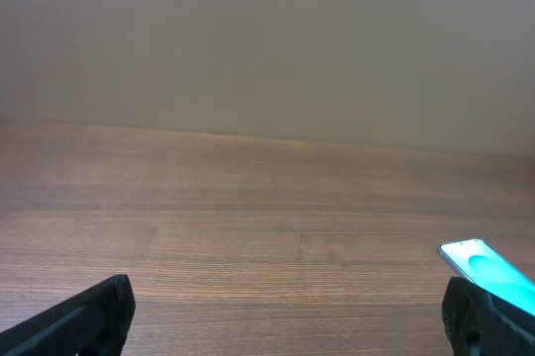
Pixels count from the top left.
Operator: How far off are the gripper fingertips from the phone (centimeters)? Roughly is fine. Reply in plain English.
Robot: The gap from the gripper tips to the phone is around 36 centimeters.
